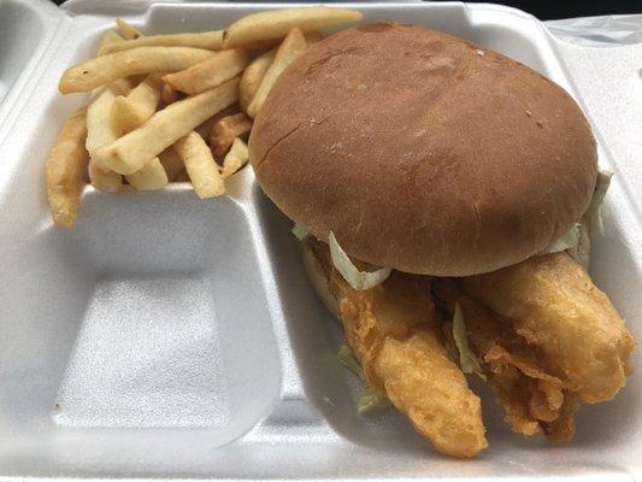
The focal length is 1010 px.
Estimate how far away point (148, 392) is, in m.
0.353
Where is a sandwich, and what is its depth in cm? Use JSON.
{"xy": [448, 225], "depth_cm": 31.2}
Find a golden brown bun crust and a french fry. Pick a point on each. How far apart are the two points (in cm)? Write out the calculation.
Golden brown bun crust: pixel (423, 152), depth: about 31.6 cm
French fry: pixel (129, 65), depth: about 38.5 cm
Difference in the image plane: about 11.3 cm
Depth difference = 38.5 - 31.6 = 6.9 cm
Total distance = sqrt(difference in the image plane^2 + depth difference^2) = sqrt(11.3^2 + 6.9^2) = 13.2 cm
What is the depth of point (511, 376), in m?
0.323
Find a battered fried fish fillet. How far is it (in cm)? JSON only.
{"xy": [410, 357], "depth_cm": 31.7}
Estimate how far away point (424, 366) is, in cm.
31.4
